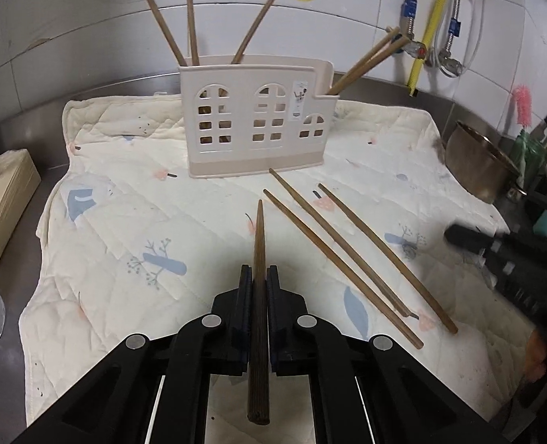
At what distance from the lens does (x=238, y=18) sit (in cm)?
27.1

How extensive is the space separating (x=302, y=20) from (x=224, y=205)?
0.323 m

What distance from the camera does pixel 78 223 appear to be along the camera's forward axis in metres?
0.217

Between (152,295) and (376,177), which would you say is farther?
(376,177)

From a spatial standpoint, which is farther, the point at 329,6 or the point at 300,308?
the point at 329,6

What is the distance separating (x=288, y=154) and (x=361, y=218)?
0.124 meters

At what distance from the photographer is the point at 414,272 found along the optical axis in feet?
0.753

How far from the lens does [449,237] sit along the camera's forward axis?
0.161 m

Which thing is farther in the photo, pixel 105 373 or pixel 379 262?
pixel 379 262

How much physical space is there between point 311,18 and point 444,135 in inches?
18.99

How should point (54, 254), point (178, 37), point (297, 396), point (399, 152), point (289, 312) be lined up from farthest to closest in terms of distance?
point (399, 152) > point (178, 37) > point (54, 254) > point (297, 396) > point (289, 312)

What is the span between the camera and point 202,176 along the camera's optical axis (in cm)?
29.9

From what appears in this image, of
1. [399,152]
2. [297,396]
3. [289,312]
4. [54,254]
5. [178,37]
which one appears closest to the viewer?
[289,312]

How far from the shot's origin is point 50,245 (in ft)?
0.620

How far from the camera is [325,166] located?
0.346m

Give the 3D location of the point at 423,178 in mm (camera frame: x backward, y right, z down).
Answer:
(-363, 260, -71)

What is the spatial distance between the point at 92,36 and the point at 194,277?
1.243 feet

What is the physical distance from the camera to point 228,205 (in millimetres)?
271

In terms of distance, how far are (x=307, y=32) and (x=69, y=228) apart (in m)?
0.445

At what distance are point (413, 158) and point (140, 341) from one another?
0.490m

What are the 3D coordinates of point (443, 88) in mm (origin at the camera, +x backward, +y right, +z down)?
(-452, 449, -335)

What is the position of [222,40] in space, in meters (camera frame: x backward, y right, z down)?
(-0.292, -0.074, -0.275)

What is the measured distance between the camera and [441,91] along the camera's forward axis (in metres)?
0.457
